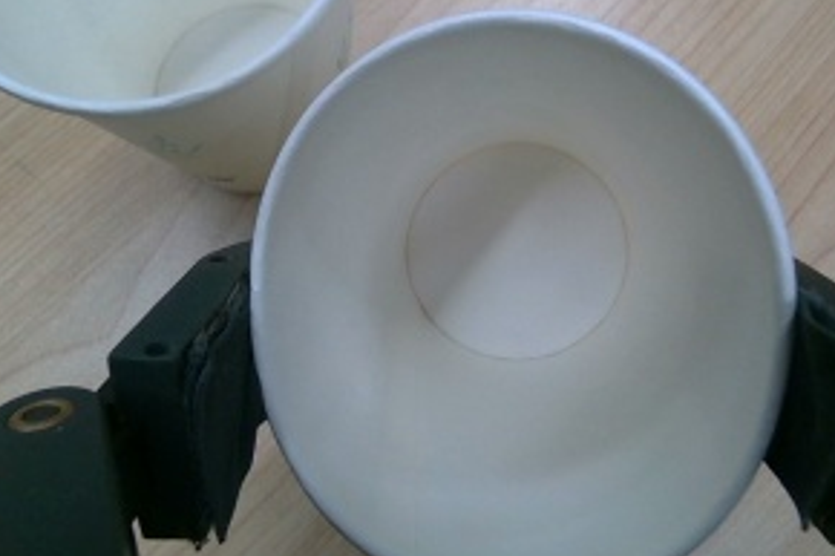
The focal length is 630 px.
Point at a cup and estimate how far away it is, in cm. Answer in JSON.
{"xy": [525, 272], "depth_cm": 13.5}
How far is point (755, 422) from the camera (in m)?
0.081
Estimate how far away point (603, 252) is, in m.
0.129
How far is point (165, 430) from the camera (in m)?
0.070
